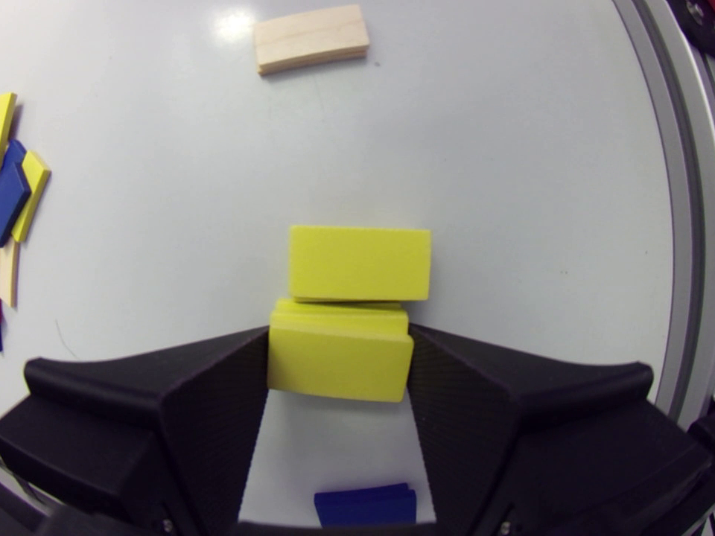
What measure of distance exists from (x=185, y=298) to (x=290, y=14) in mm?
116

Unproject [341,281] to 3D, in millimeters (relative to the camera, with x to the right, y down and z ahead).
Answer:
(-5, 4, 110)

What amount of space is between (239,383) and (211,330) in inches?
1.38

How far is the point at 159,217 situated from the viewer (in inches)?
4.31

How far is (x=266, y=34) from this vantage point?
94mm

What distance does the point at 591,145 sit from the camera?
11.3cm

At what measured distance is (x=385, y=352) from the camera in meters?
0.121

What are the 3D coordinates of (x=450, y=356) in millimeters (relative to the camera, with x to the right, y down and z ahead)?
(25, 24, 85)

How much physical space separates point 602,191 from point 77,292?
23.4cm

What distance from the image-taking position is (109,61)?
0.323 ft

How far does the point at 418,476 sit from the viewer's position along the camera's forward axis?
0.129m

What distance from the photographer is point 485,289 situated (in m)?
0.118

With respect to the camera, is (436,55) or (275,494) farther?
(275,494)

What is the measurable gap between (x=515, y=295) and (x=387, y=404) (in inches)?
2.51

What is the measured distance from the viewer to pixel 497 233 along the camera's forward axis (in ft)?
0.380

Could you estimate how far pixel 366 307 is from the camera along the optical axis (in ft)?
0.417

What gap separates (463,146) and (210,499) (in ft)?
0.437

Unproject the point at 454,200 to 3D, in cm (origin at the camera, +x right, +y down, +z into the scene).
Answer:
(3.4, -2.3, 11.4)

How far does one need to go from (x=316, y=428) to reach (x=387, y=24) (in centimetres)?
15.9
